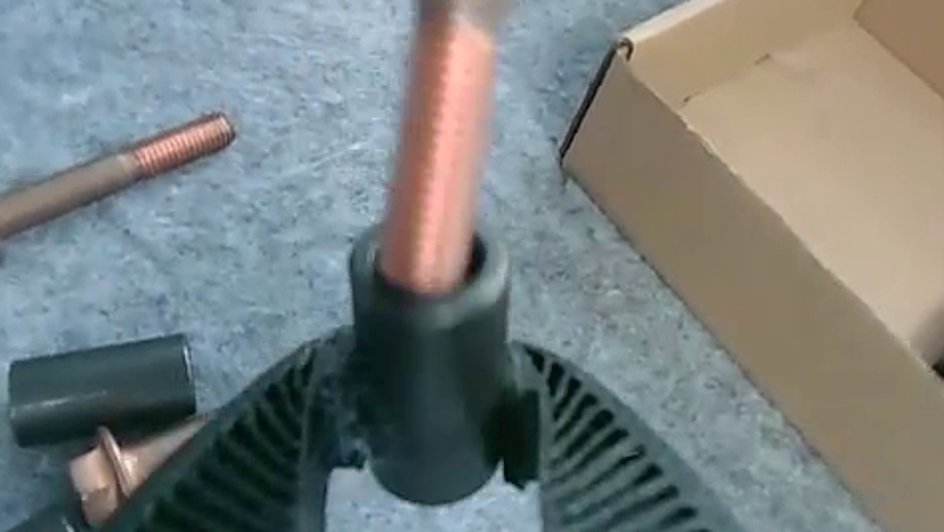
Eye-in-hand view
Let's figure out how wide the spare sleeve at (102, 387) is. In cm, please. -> 1.6 centimetres
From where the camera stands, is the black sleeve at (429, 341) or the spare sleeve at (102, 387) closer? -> the black sleeve
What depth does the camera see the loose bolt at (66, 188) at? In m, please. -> 0.209 metres
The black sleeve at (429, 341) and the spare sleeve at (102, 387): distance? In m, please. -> 0.112 metres
